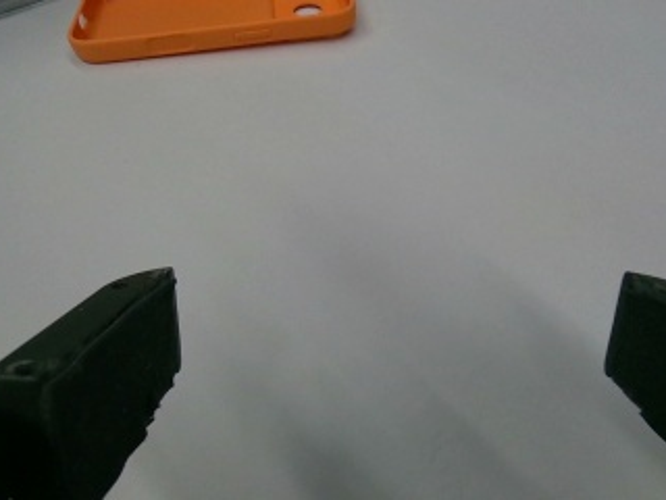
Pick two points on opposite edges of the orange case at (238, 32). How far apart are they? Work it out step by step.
Real size ≈ 15.0 cm
Edges: (69, 32), (348, 32)
Apparent size = 348 - 69 = 279 px
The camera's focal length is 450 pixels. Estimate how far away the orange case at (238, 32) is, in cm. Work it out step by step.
Depth = focal length * real size / apparent size = 450 * 15.0 / 279 = 24.2 cm
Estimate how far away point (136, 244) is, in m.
0.17
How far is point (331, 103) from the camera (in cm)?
21.6
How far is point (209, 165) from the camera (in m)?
0.19
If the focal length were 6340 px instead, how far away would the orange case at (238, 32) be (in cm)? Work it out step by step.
Depth = focal length * real size / apparent size = 6340 * 15.0 / 279 = 340.9 cm
